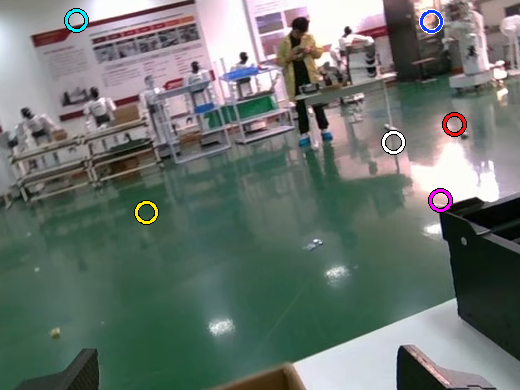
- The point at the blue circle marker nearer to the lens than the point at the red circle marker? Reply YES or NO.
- NO.
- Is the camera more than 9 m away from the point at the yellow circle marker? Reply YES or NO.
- NO.
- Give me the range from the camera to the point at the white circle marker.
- Around 4.55 m.
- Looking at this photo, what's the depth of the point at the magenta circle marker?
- Around 2.93 m.
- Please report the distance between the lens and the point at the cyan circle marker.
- Around 6.28 m.
